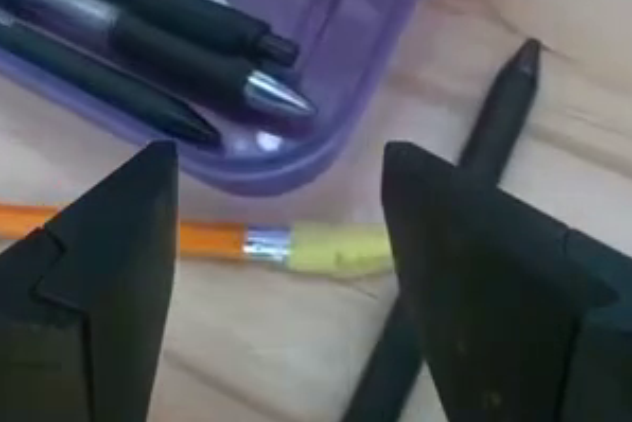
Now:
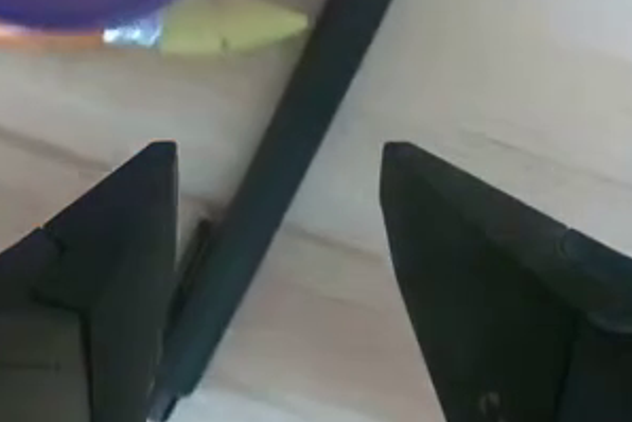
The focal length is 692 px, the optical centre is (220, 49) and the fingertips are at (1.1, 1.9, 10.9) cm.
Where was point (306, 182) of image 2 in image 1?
[403, 414]
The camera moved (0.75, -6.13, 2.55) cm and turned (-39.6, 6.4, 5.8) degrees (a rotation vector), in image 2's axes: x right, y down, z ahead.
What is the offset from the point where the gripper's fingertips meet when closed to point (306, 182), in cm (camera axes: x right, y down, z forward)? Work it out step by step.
In image 1: (403, 414)
Lens distortion: small
With the camera's turn undone = (403, 414) rotated by (39.6, -6.4, -5.8) degrees = (316, -111)
Shift in y = -111 - 182 = -293 px
Pixels from centre = -111 - 49 = -160 px
Depth = (focal length * move down - pixels from centre * move ahead) / shift = (692 * (-6.13) - (-160) * 2.55) / (-293) = (-4241.96 - (-408)) / (-293) = -3833.96 / (-293) = 13.1 cm
Right of the camera = (x - centre x) * depth / focal length = (306 - 220) * 13.1 / 692 = 1.6 cm
Down from the camera = (y - centre y) * depth / focal length = (182 - 49) * 13.1 / 692 = 2.5 cm
From the fingertips = (right, down, depth) - fingertips = (1.6, 2.5, 13.1) - (1.1, 1.9, 10.9) = (0.5, 0.6, 2.2) cm
Is that point where the fingertips would close? no
